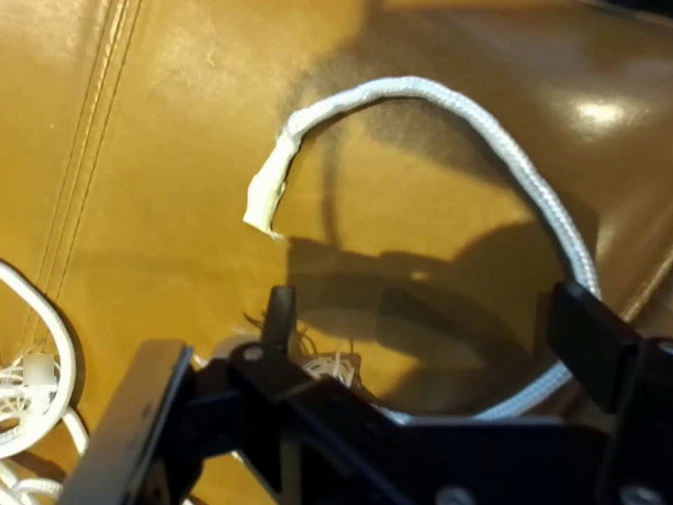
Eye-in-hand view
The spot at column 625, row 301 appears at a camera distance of 0.189 m.
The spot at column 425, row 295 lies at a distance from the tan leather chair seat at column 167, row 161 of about 0.122 m.
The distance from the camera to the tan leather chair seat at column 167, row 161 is 0.218 m.
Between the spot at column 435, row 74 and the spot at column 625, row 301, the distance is 0.108 m.
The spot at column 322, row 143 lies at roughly 0.203 m from the camera.
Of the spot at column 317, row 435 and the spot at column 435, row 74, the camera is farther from the spot at column 435, row 74.
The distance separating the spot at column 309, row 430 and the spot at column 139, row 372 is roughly 0.042 m.
